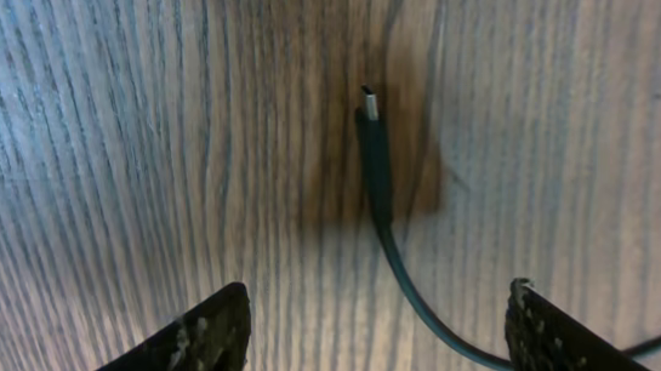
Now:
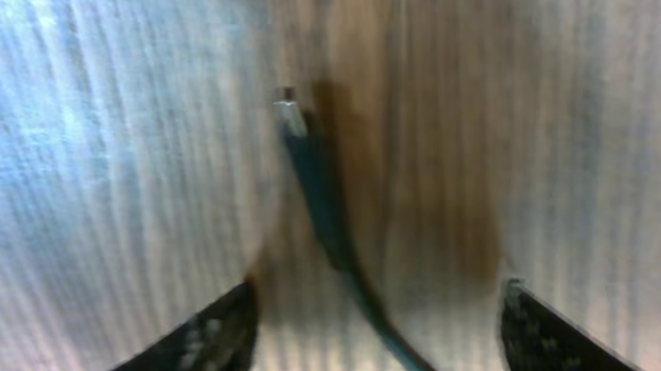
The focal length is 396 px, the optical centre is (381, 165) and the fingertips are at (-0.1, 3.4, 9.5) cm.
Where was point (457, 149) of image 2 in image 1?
[468, 135]
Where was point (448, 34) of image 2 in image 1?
[469, 54]
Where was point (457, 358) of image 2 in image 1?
[455, 308]
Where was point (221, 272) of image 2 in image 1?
[283, 229]
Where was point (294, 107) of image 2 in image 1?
[372, 98]
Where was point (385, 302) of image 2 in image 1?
[405, 258]
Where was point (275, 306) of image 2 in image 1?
[321, 259]
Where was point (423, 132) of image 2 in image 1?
[446, 126]
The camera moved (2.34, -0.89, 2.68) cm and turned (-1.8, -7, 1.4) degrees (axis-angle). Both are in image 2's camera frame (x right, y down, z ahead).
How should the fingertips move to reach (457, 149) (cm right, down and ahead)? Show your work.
Same point in image 1: (468, 135)
Lens distortion: small
Without the rotation = (468, 135) rotated by (1.8, 7, -1.4) degrees = (520, 118)
Shift in x = 520 − 457 = 63 px
Pixels from centre = 520 − 381 = 139 px
Depth = (focal length × move right − pixels from centre × move ahead) ÷ shift = (396 × 2.34 − 139 × 2.68) ÷ 63 = (926.64 − 372.52) ÷ 63 = 554.12 ÷ 63 = 8.8 cm
Right of the camera = (x − centre x) × depth ÷ focal length = (457 − 381) × 8.8 ÷ 396 = 1.7 cm
Down from the camera = (y − centre y) × depth ÷ focal length = (149 − 165) × 8.8 ÷ 396 = -0.4 cm
Offset = (right, down, depth) − fingertips = (1.7, -0.4, 8.8) − (-0.1, 3.4, 9.5) = (1.8, -3.8, -0.7) cm
Is that point where the fingertips would close? no
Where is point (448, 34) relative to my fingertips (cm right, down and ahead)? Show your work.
Same point in image 1: (469, 54)
Lens distortion: small
Without the rotation = (469, 54) rotated by (1.8, 7, -1.4) degrees = (520, 33)
Shift in x = 520 − 448 = 72 px
Pixels from centre = 520 − 381 = 139 px
Depth = (focal length × move right − pixels from centre × move ahead) ÷ shift = (396 × 2.34 − 139 × 2.68) ÷ 72 = (926.64 − 372.52) ÷ 72 = 554.12 ÷ 72 = 7.7 cm
Right of the camera = (x − centre x) × depth ÷ focal length = (448 − 381) × 7.7 ÷ 396 = 1.3 cm
Down from the camera = (y − centre y) × depth ÷ focal length = (34 − 165) × 7.7 ÷ 396 = -2.5 cm
Offset = (right, down, depth) − fingertips = (1.3, -2.5, 7.7) − (-0.1, 3.4, 9.5) = (1.4, -5.9, -1.8) cm
Is that point where the fingertips would close? no
